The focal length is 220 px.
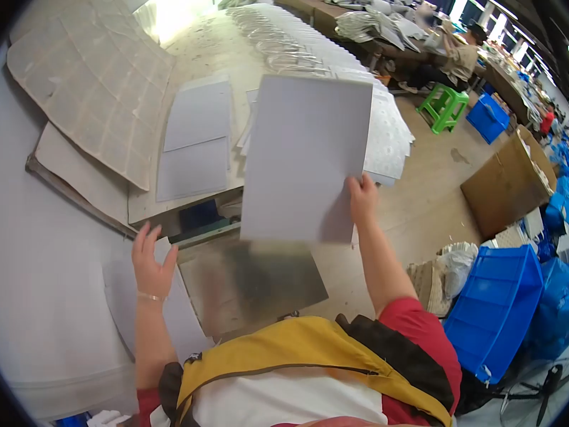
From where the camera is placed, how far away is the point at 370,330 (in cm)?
23.3

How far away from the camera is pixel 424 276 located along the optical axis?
1.10 metres

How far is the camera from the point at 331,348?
0.768ft

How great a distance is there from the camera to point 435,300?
941 mm

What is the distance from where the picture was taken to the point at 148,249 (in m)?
0.33

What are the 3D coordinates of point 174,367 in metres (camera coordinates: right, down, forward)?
(-0.180, 0.248, 0.254)

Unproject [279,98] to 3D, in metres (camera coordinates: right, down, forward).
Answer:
(-0.016, -0.342, 0.588)

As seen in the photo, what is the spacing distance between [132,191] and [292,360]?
778 millimetres

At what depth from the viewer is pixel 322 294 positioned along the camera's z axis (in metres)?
0.52

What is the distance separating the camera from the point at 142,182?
651mm

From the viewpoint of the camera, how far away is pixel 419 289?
113.4cm

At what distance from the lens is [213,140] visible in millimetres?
734

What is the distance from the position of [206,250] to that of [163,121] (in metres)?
0.68

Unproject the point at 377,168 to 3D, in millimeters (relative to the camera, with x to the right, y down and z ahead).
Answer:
(356, -172, 774)
